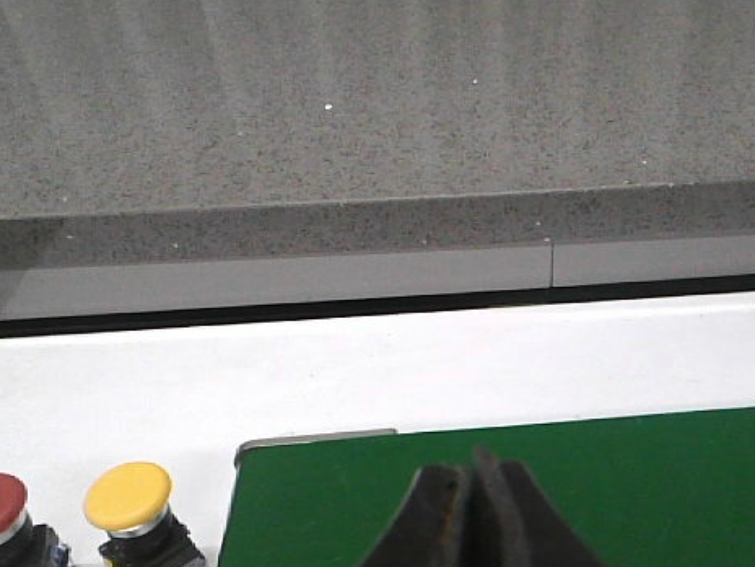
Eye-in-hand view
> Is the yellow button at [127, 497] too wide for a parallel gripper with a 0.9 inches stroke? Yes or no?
yes
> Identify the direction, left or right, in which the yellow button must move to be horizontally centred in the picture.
right
